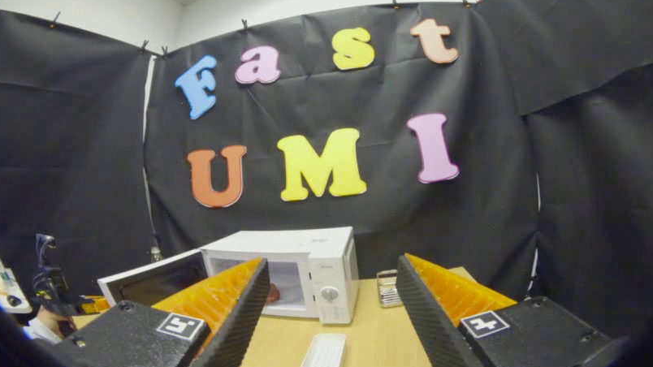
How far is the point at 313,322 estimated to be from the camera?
0.64 m

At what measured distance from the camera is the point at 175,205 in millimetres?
1032

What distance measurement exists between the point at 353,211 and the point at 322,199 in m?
0.14

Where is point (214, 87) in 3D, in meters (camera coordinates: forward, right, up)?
(1.087, -0.538, 0.511)

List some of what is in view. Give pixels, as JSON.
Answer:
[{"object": "white dish", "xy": [323, 356]}, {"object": "tabletop", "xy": [367, 362]}]

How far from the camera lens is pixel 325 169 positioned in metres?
1.06

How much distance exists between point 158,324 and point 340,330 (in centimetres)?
64.4

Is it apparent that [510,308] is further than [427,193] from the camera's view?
No

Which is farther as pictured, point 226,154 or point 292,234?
point 226,154

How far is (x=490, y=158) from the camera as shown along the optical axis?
2.903 ft

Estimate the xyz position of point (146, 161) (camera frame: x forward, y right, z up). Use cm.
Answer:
(103.1, -86.0, 9.7)

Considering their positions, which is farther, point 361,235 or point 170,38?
point 170,38

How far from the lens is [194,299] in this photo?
0.10 m

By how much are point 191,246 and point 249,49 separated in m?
1.12

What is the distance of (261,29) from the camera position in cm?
110.6

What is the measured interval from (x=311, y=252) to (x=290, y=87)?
82.3cm

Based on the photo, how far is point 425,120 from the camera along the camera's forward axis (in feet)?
3.12

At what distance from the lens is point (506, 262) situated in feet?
2.86
